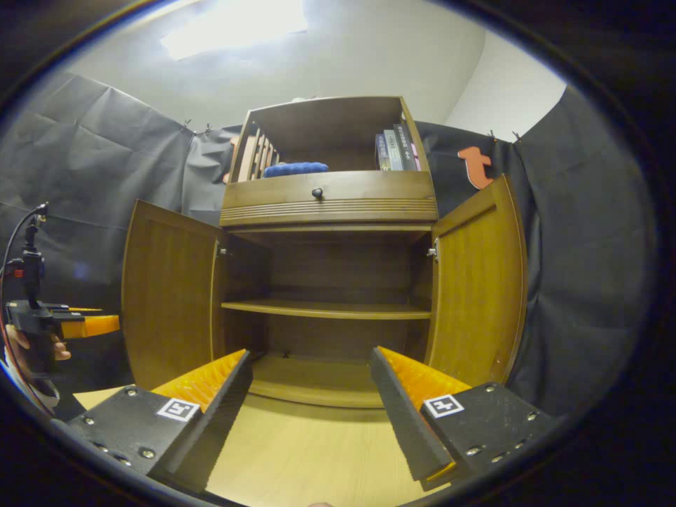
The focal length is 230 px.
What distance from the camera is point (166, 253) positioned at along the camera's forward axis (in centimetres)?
32.3

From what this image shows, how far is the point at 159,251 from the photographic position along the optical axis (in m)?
0.305

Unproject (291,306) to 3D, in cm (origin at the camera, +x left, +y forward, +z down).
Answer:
(11.4, 54.2, 15.2)

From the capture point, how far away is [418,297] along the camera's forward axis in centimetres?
59.0

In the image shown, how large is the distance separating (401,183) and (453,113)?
2.025 metres

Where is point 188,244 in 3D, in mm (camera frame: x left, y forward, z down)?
(299, 381, -22)

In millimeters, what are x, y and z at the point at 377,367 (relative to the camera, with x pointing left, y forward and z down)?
(-29, 132, 85)

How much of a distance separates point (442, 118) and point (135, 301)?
2616 mm

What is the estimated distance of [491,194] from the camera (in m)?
0.216

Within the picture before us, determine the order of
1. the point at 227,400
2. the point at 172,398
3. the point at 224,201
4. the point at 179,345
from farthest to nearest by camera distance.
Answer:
the point at 224,201 → the point at 179,345 → the point at 227,400 → the point at 172,398

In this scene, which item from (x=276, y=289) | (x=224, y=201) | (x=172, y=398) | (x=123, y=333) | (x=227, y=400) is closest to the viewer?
(x=172, y=398)

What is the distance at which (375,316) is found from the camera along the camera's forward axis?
1.477ft

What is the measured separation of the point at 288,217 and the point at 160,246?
272mm

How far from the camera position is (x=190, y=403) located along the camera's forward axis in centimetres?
5.7

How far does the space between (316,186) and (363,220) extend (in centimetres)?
13.9

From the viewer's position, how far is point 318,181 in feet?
1.588

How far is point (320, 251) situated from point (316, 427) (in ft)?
2.087

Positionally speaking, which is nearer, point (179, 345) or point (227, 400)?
point (227, 400)

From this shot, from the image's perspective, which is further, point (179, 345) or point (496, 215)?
point (179, 345)

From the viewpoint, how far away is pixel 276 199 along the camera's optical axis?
487 mm

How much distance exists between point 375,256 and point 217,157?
87.0cm

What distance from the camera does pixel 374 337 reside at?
0.759 meters

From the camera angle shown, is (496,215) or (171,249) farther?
(171,249)
